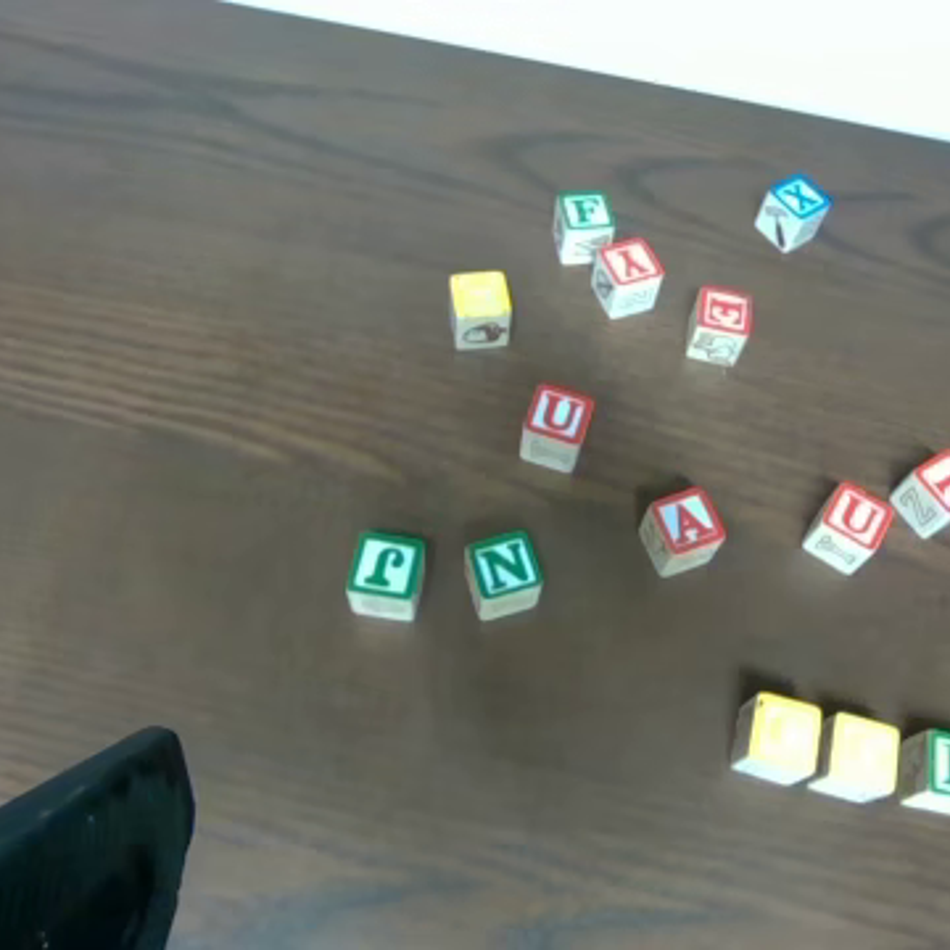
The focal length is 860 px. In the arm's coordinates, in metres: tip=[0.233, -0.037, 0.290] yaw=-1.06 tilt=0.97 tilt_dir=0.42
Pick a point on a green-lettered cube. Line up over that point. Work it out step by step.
Green-lettered cube: pixel (502, 566)
Spot straight below the gripper: (468, 904)
Error right in the image ~ 0.004 m
Error up in the image ~ 0.139 m
Image right, in the arm's axes = (cos(yaw), sin(yaw)) = (cos(-1.06), sin(-1.06)) = (0.489, -0.872)
Image up, in the arm's axes = (-sin(yaw), cos(yaw)) = (0.872, 0.489)
Move = error right * image right + error up * image up = 0.004 * (0.489, -0.872) + 0.139 * (0.872, 0.489) = (0.123, 0.064) m
Target = tip + move = (0.233, -0.037) + (0.123, 0.064) = (0.356, 0.027) m
Length of the move = sqrt(0.123**2 + 0.064**2) = 0.139 m
Already lined up (within 0.02 m)? 0.139 >= 0.02, so no
